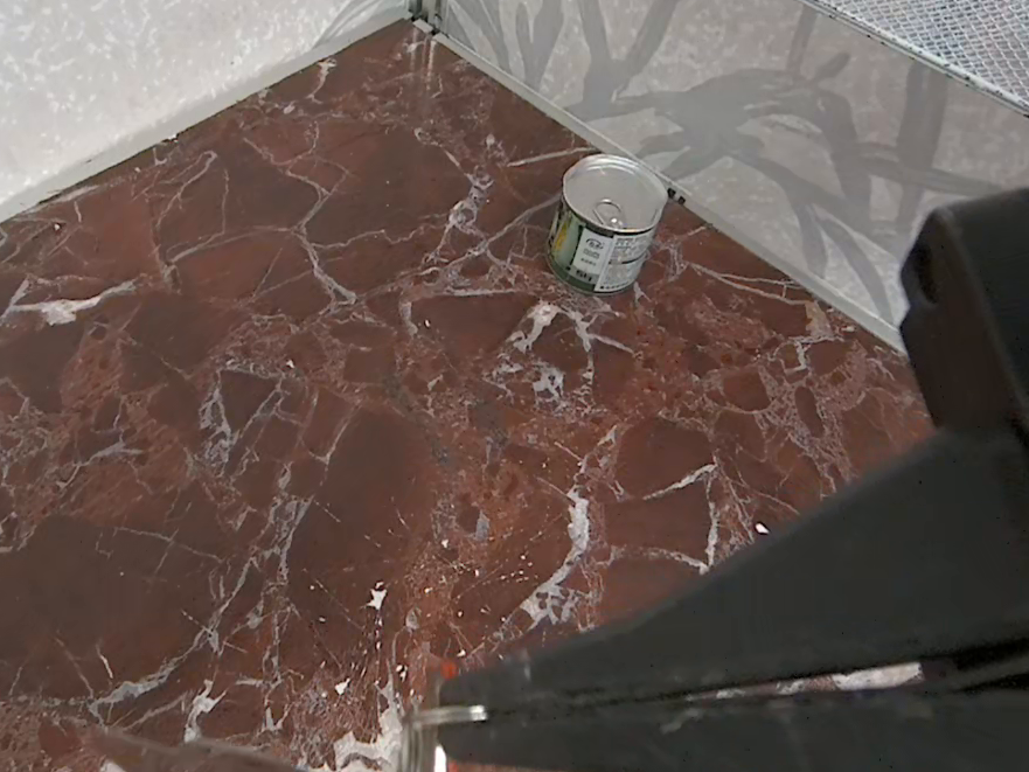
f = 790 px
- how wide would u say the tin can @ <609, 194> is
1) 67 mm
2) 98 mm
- 1
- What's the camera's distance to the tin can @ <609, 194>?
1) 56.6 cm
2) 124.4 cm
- 1
